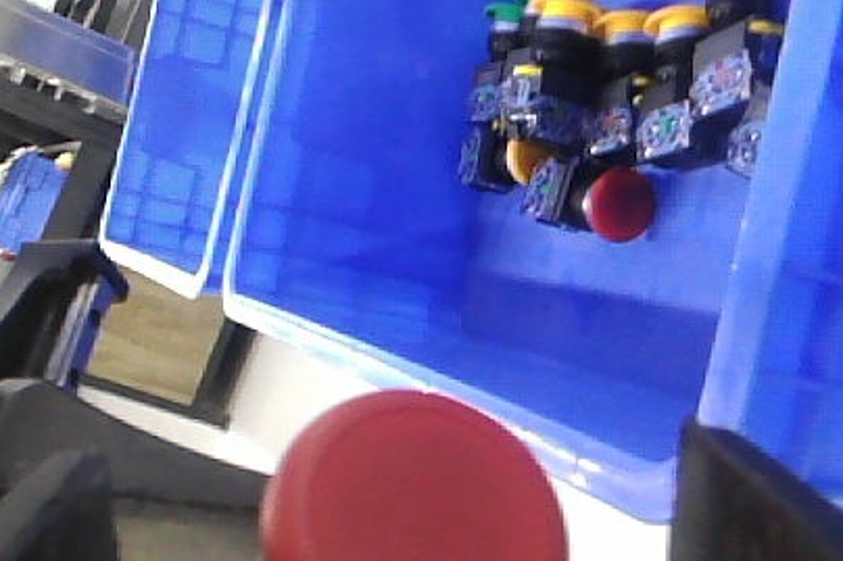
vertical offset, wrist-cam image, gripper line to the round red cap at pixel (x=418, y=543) Down 0.005 m.
